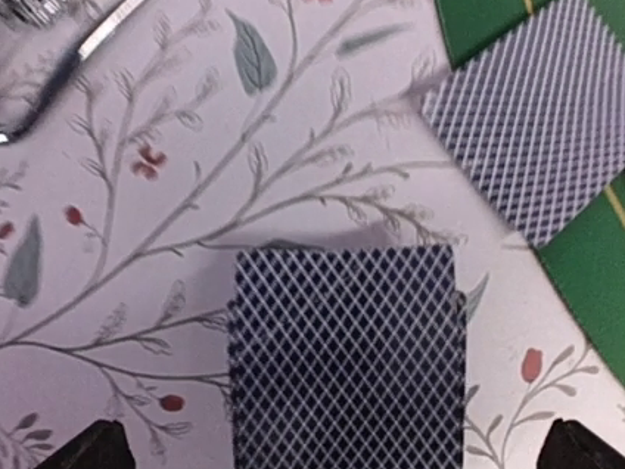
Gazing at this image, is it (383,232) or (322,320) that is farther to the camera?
(383,232)

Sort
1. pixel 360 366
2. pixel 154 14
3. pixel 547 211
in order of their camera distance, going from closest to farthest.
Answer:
pixel 360 366 → pixel 547 211 → pixel 154 14

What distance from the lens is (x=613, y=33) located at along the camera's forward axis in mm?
157

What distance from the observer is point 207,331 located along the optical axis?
155 mm

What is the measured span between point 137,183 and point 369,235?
0.08m

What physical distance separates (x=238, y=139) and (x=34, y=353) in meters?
0.10

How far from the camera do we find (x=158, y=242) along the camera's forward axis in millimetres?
159

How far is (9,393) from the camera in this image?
15.5cm

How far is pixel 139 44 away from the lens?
6.62 inches

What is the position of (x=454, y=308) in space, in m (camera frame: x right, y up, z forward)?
(0.034, -0.018, 0.116)

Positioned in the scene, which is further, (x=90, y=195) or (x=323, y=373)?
(x=90, y=195)

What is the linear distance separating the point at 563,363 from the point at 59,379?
6.69 inches

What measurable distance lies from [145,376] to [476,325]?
10.7 centimetres

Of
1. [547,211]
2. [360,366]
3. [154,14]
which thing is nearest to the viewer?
[360,366]

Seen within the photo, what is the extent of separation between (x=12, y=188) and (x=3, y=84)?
1.73 inches

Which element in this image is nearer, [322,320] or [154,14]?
[322,320]

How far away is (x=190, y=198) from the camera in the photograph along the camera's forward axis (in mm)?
160

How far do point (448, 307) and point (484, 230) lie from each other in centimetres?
4.8

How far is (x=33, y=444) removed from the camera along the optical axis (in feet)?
0.50

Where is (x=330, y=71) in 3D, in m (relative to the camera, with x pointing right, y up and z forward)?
(0.006, 0.055, 0.163)

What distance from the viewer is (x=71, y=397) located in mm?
154

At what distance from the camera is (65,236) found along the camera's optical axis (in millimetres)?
161

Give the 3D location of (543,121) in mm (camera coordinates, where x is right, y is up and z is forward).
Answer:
(77, 37, 153)
